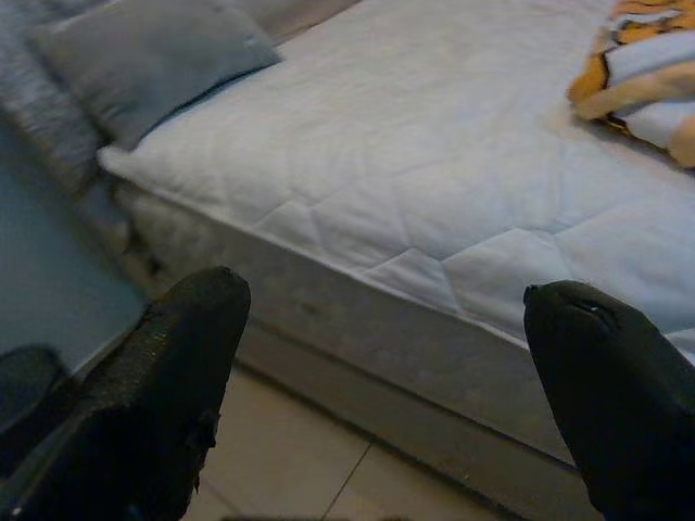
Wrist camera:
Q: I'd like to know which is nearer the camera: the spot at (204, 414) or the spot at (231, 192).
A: The spot at (204, 414) is nearer.
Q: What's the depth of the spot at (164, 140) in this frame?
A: The spot at (164, 140) sits about 32.1 in away.
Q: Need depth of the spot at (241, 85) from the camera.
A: 35.9 in or so.
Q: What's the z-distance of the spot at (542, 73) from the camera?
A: 24.0 in from the camera.
